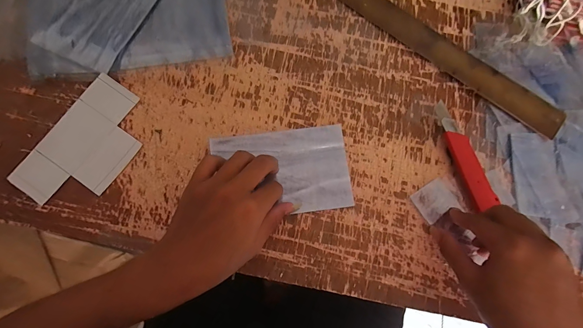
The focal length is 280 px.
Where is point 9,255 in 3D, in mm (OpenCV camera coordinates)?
(-743, 240, 733)

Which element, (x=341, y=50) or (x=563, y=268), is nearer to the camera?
(x=563, y=268)

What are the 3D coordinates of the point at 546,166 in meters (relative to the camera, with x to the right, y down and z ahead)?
(0.327, 0.003, 0.356)

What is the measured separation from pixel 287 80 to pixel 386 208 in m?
0.214

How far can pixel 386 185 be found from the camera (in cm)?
35.0

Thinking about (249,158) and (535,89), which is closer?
(249,158)

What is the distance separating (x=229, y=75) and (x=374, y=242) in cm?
28.8

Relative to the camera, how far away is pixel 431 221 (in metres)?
0.341

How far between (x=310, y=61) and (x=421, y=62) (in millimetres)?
160

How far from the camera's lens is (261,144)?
352mm

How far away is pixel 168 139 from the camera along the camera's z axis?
35.5cm

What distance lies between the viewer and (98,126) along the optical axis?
0.349 metres

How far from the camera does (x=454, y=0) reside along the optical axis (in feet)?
1.431

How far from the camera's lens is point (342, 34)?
0.408 metres

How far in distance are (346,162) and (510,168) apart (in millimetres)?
213

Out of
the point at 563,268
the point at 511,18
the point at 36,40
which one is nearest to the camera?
the point at 563,268

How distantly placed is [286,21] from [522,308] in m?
0.423

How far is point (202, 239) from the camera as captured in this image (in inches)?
9.43

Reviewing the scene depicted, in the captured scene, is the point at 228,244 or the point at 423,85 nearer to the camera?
the point at 228,244

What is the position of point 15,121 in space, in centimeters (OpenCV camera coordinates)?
(-34.9, -5.4, 35.1)

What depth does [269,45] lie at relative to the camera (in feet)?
1.301

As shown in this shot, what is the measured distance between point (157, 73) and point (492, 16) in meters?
0.508

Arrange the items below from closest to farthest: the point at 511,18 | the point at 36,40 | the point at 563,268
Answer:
the point at 563,268 → the point at 36,40 → the point at 511,18
